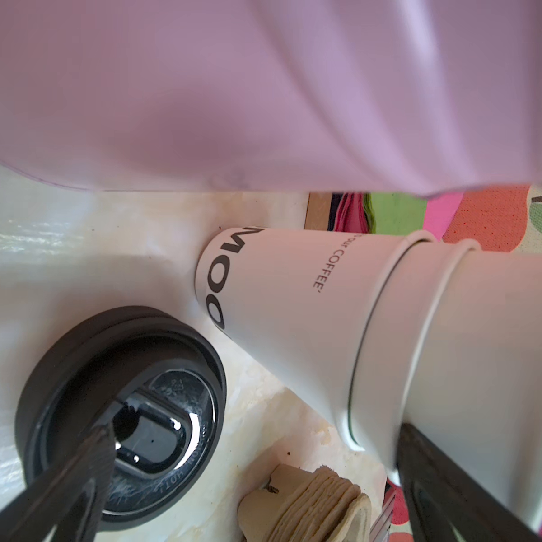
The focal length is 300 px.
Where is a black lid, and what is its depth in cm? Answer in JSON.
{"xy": [131, 371], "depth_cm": 11.9}
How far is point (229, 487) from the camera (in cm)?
23.5
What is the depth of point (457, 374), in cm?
8.2
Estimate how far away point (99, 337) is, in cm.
12.6
